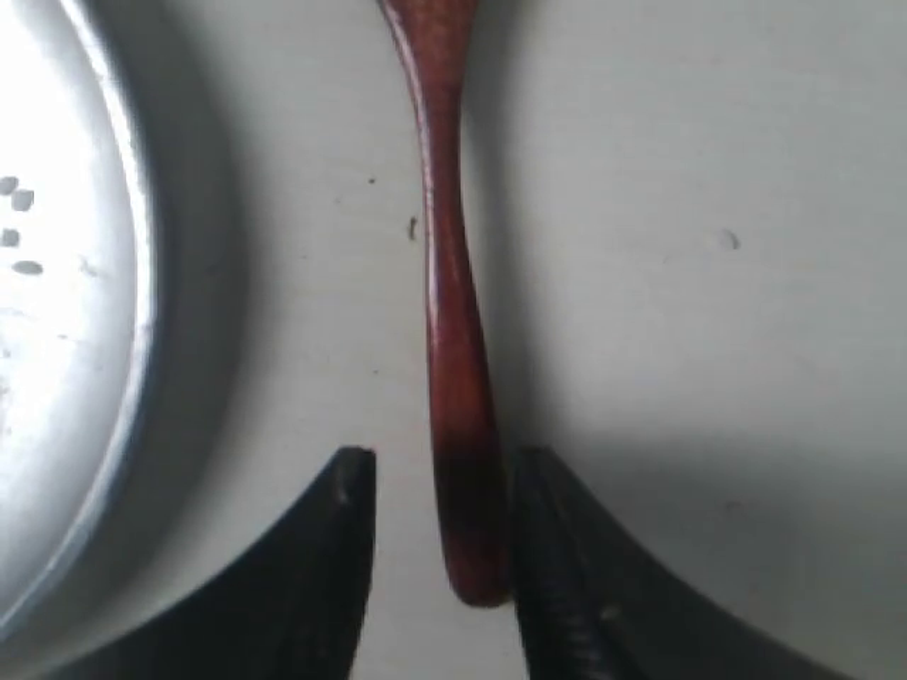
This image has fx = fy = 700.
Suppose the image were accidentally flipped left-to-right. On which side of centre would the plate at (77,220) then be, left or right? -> Right
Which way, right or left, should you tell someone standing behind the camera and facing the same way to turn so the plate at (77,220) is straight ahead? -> Left
